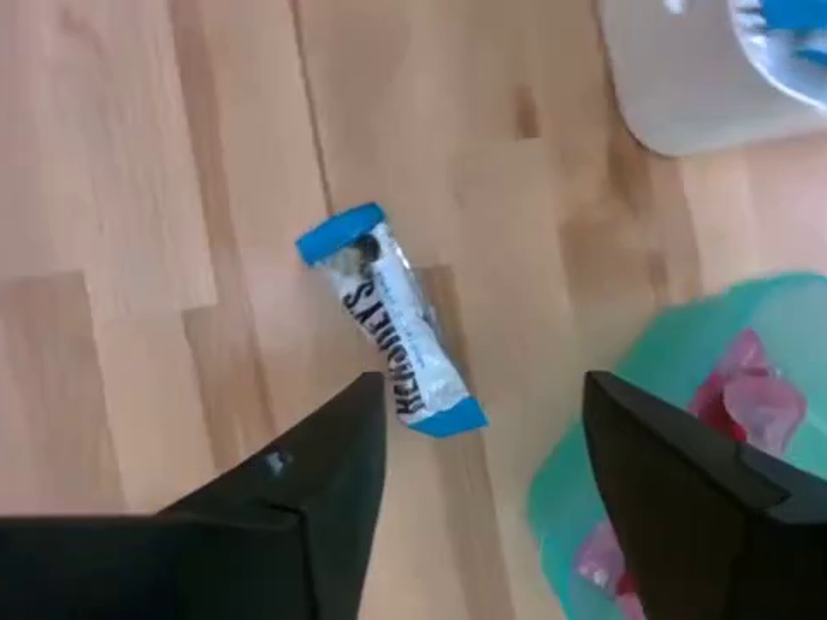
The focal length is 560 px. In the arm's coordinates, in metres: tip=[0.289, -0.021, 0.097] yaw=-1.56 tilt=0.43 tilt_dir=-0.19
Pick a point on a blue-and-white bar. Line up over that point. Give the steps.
Blue-and-white bar: pixel (395, 347)
Spot straight below the gripper: (455, 375)
Gap right in the image ≈ -0.021 m
Gap up in the image ≈ 0.009 m
Image right, in the arm's axes = (cos(yaw), sin(yaw)) = (cos(-1.56), sin(-1.56)) = (0.011, -1.000)
Image up, in the arm's axes = (-sin(yaw), cos(yaw)) = (1.000, 0.011)
Move = gap right · image right + gap up · image up = -0.021 · (0.011, -1.000) + 0.009 · (1.000, 0.011) = (0.009, 0.021) m
Goal = tip + move = (0.289, -0.021) + (0.009, 0.021) = (0.298, 0.000) m
Length of the move = √(0.009² + 0.021²) = 0.023 m
Lined up already (within 0.02 m)? 0.023 ≥ 0.02, so no
